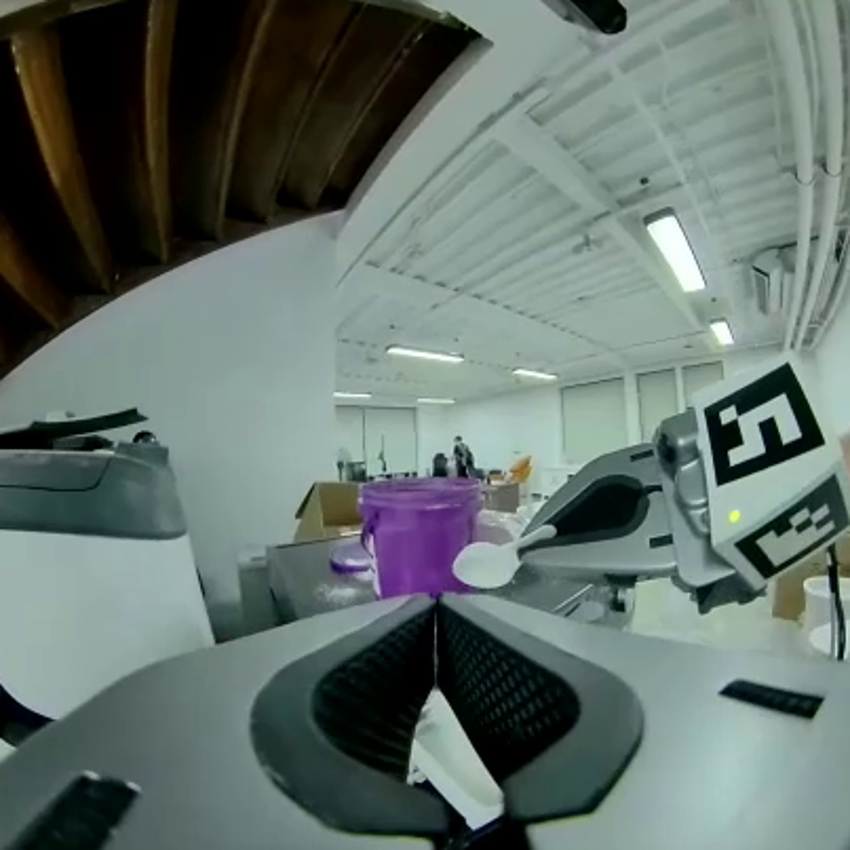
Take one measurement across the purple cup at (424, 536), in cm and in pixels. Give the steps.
Physical span ~ 13.4 cm
Endpoints: (364, 541), (473, 533)
Span in pixels = sqrt((473 - 364)**2 + (541 - 533)**2) = 109 px
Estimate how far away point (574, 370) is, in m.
4.671
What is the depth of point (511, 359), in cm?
453.7
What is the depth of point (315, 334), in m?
1.694
